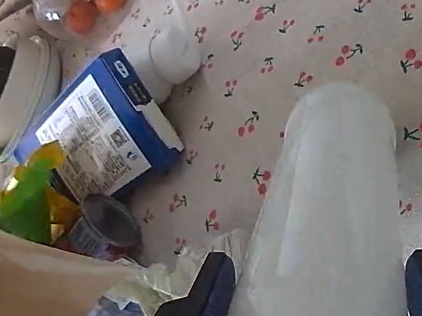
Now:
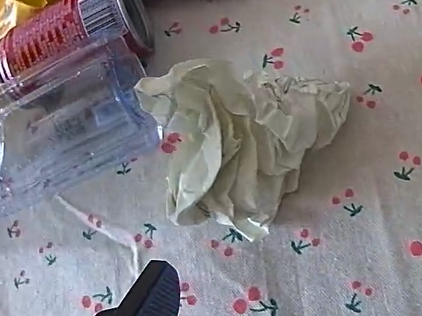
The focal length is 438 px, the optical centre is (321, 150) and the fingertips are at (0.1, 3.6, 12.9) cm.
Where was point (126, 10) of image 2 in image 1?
[104, 227]
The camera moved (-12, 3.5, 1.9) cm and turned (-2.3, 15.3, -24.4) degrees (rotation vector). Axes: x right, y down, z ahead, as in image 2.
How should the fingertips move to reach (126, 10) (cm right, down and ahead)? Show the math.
In image 1: (104, 227)
Lens distortion: too large to triangulate
Depth ≈ 19.7 cm
Right of the camera ≈ -9.8 cm
Down from the camera ≈ -7.1 cm
From the fingertips = (right, down, depth) - fingertips = (-9.8, -7.1, 19.7) - (0.1, 3.6, 12.9) = (-9.9, -10.7, 6.8) cm
Between the fingers? no
